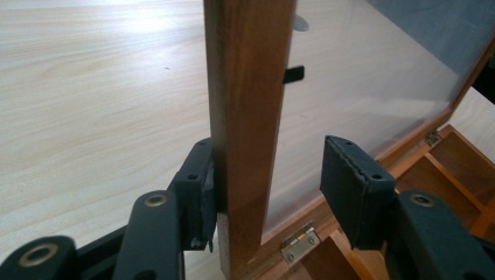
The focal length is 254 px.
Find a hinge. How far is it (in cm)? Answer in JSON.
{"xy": [299, 242], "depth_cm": 12.4}
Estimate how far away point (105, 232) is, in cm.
15.9
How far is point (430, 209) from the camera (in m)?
0.062
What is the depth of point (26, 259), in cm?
5.0
